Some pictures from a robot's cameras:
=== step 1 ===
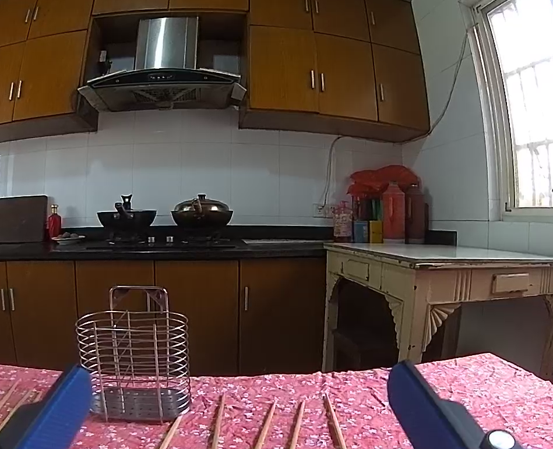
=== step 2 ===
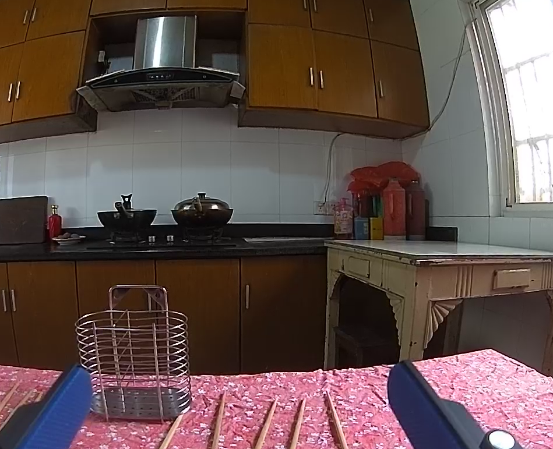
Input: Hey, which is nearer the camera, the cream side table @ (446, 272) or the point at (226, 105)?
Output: the cream side table @ (446, 272)
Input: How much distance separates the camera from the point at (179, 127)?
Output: 6.7 ft
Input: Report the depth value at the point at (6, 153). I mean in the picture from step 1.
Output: 6.0 ft
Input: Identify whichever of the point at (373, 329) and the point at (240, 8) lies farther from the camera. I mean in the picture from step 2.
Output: the point at (240, 8)
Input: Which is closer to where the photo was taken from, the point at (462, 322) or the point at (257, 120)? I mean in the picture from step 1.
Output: the point at (462, 322)
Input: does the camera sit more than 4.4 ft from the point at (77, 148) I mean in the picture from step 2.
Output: yes
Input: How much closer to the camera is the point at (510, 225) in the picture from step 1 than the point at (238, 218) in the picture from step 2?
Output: 2.4 ft
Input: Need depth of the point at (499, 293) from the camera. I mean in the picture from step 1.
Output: 3.0 ft
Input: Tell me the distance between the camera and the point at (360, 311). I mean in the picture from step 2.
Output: 5.1 ft
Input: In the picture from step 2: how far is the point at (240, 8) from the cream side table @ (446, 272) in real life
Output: 5.7 ft
